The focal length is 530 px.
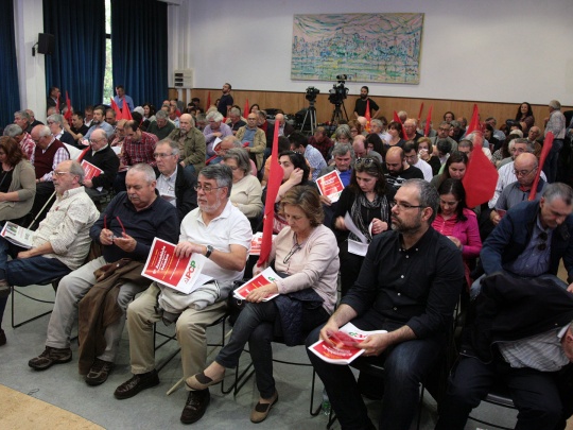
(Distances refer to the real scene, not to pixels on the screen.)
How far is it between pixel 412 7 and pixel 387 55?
1.14 m

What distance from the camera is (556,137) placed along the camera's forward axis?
23.7ft

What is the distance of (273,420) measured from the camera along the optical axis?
273 cm

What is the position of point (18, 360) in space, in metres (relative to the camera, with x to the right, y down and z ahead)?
(-1.65, 0.89, 3.26)

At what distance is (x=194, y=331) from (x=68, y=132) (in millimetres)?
5124

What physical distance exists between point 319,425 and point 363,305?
0.69 meters

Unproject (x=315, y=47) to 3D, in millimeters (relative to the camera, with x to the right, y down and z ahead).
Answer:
(716, -4119, 13026)

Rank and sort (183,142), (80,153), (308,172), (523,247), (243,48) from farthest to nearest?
(243,48) → (183,142) → (80,153) → (308,172) → (523,247)

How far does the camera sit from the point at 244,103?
13972 millimetres

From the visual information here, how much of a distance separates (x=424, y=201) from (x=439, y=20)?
1069 cm

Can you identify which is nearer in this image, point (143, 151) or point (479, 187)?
point (479, 187)

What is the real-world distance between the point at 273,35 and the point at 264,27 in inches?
13.1

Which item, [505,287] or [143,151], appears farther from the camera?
[143,151]

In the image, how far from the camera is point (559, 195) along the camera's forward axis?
2593 millimetres

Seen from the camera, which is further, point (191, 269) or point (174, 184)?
point (174, 184)

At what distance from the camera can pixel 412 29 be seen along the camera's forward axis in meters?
12.0

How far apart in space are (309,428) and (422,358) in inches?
30.2

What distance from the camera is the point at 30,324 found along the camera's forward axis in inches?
147

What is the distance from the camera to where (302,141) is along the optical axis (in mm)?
5970

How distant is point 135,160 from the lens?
6.07 metres

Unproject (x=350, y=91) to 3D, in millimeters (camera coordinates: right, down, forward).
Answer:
(1561, -2995, 12905)

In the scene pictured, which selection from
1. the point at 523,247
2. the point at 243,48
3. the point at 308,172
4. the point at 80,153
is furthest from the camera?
the point at 243,48

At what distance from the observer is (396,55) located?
1222 centimetres
